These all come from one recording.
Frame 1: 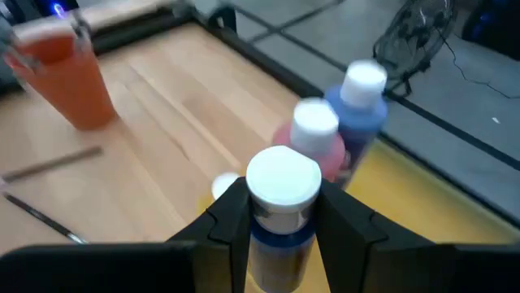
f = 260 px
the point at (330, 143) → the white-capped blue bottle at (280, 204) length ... 86 millimetres
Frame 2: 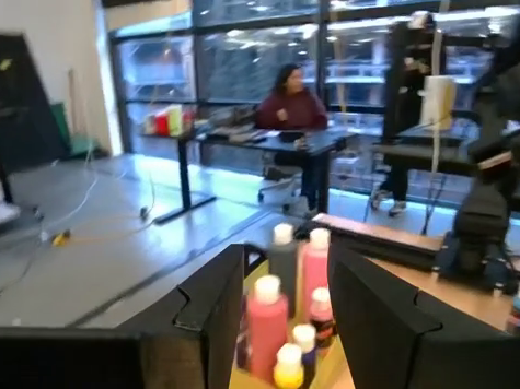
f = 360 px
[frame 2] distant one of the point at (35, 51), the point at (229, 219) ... the point at (35, 51)
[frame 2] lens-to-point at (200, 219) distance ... 3152 millimetres
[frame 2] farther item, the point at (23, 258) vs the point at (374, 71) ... the point at (374, 71)
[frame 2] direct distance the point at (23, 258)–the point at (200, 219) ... 1361 millimetres
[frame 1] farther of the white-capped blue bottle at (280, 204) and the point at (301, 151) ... the point at (301, 151)
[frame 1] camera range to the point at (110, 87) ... 414 millimetres
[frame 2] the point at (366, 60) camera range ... 3391 millimetres
